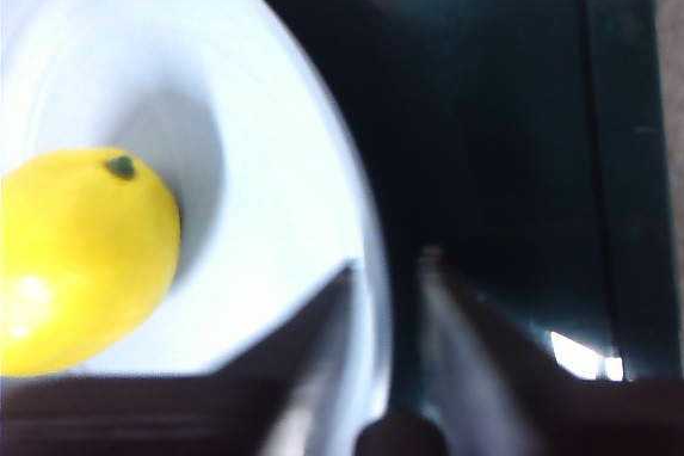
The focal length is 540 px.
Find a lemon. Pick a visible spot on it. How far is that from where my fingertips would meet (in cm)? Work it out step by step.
Where the fingertips would meet: at (395, 297), depth ≈ 12.3 cm
Lemon: at (71, 253), depth ≈ 13.1 cm
Forward = object depth - fingertip depth = 13.1 - 12.3 = 0.8 cm
Right of the fingertips ≈ -7.8 cm
Down from the fingertips ≈ -0.9 cm
Distance = sqrt(forward^2 + right^2 + down^2) = sqrt(0.8^2 + (-7.8)^2 + (-0.9)^2) = 7.9 cm
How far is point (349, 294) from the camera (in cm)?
10.9
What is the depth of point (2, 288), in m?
0.13
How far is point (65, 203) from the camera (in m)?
0.13
